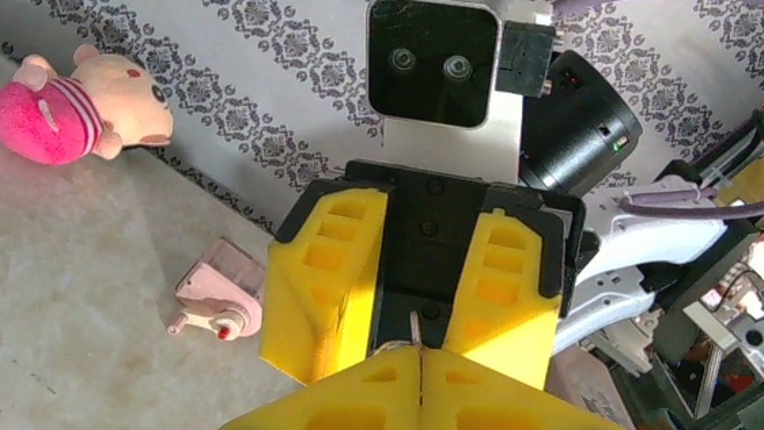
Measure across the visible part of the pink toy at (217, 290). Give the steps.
Actual size ≈ 9.3 cm
Opposite edges: (213, 333), (224, 238)
Size in the image = √((224 − 213)² + (333 − 238)²) = 96 px
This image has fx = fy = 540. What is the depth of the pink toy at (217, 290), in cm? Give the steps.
Distance = focal length × actual size ÷ size in the image = 540 × 9.3 ÷ 96 = 52.3 cm
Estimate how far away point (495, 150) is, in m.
0.193
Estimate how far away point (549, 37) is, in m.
0.162
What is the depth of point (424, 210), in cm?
18.8
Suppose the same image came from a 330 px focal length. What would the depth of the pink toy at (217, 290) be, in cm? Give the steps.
Distance = focal length × actual size ÷ size in the image = 330 × 9.3 ÷ 96 = 32.0 cm
